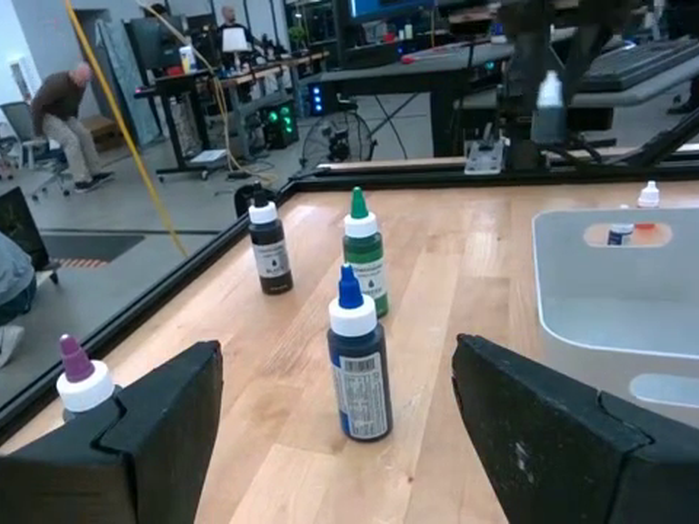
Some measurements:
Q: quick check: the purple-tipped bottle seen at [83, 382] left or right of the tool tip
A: left
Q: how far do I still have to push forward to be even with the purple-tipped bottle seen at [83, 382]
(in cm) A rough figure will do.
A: 12
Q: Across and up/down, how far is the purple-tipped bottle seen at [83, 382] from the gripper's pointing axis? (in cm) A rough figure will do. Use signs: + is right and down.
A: [-12, 9]
